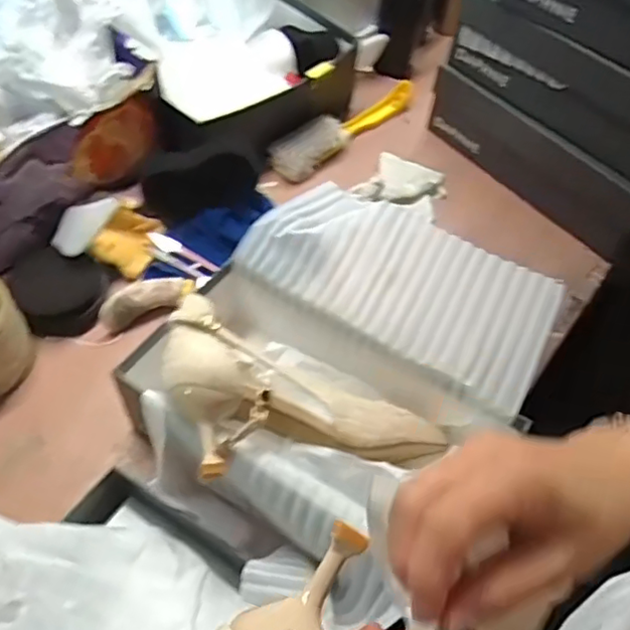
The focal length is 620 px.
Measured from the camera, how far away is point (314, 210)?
1.850ft

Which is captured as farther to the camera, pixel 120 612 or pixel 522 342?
pixel 522 342

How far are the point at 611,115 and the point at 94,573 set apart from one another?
0.619 m

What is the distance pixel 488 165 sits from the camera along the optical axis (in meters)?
0.762

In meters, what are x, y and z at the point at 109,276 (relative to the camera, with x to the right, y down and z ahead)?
(-0.212, -0.040, 0.640)

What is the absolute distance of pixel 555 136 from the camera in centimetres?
67.0

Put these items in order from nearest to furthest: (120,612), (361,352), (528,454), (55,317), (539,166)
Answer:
1. (528,454)
2. (120,612)
3. (361,352)
4. (55,317)
5. (539,166)

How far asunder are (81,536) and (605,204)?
588mm

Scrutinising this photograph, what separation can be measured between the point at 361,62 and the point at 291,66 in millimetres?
120

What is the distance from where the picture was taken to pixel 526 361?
1.883 ft

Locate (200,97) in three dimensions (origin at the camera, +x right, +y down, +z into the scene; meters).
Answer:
(-0.154, -0.293, 0.836)

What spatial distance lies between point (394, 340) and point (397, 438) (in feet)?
0.438

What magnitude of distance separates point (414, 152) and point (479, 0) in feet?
0.718

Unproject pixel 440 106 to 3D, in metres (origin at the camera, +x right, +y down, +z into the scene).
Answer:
(0.156, -0.260, 0.772)

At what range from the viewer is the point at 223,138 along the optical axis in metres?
0.651

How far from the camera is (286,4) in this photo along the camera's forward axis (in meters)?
0.807

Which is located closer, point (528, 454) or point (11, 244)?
point (528, 454)

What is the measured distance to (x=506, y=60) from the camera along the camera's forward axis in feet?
2.229

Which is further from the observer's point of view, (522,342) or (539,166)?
(539,166)

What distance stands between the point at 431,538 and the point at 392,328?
35.2cm

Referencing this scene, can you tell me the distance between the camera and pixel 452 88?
743mm

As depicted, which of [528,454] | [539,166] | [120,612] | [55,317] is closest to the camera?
[528,454]

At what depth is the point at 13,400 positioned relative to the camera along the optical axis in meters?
0.570
